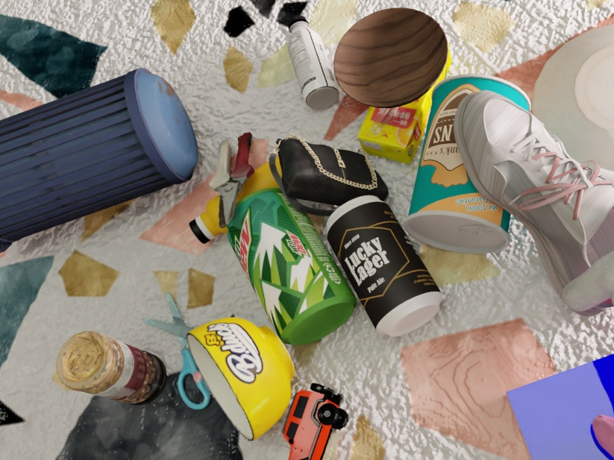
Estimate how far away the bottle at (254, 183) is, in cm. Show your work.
Edges: (195, 235), (270, 170)
Physical size ≈ 10.8 cm
Size in pixels = √((270 − 195)² + (235 − 170)²) = 99 px
Focal length ≈ 680 px
Distance from the camera = focal length × physical size ÷ size in pixels = 680 × 10.8 ÷ 99 = 74.2 cm
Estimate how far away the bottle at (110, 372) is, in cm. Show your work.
Edges: (57, 355), (164, 382)
Physical size ≈ 10.9 cm
Size in pixels = √((164 − 57)² + (382 − 355)²) = 110 px
Distance from the camera = focal length × physical size ÷ size in pixels = 680 × 10.9 ÷ 110 = 67.4 cm
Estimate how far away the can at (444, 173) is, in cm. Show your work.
Edges: (484, 76), (453, 252)
Physical size ≈ 17.4 cm
Size in pixels = √((484 − 453)² + (252 − 76)²) = 179 px
Distance from the camera = focal length × physical size ÷ size in pixels = 680 × 17.4 ÷ 179 = 66.1 cm
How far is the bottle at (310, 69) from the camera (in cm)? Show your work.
Edges: (294, 18), (326, 109)
Physical size ≈ 11.0 cm
Size in pixels = √((326 − 294)² + (109 − 18)²) = 96 px
Distance from the camera = focal length × physical size ÷ size in pixels = 680 × 11.0 ÷ 96 = 77.9 cm
